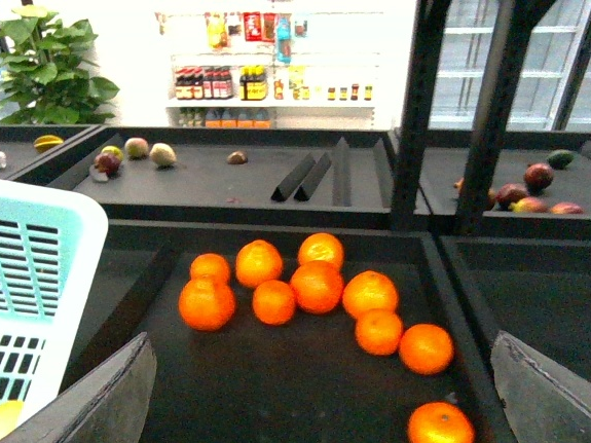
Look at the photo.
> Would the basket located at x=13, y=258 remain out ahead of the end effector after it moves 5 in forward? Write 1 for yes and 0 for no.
1
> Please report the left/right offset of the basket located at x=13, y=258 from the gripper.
Left by 10.6 in.
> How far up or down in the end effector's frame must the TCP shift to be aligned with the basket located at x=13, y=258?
Down by 5.3 in.
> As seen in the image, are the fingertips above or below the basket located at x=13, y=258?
Below.
